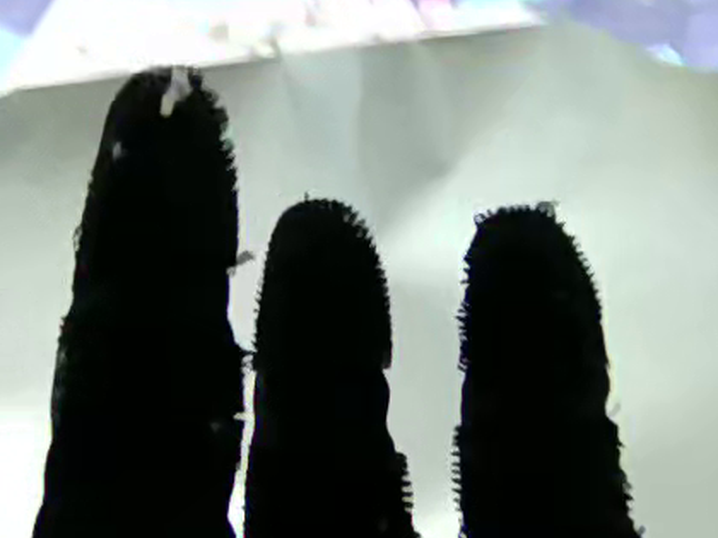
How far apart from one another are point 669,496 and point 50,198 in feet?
1.831

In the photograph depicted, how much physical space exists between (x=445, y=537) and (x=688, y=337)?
0.285 meters

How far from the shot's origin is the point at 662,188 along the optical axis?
0.859 metres

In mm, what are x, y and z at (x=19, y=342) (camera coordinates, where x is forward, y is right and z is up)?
(625, -228, -48)

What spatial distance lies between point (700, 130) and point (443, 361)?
327 mm

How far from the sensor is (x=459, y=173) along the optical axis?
2.679ft

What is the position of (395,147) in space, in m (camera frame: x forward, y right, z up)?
(0.801, 0.031, 0.106)

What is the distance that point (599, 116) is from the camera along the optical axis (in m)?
0.848

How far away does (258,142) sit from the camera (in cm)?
72.9

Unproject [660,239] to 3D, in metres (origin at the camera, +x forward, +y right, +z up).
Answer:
(0.858, 0.270, 0.029)

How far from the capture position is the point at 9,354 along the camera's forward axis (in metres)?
0.622

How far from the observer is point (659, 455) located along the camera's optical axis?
0.830 meters

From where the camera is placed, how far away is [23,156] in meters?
0.651

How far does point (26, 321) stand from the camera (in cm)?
63.0

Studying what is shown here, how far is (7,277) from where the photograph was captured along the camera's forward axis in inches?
24.88

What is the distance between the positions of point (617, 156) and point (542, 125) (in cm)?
7.6
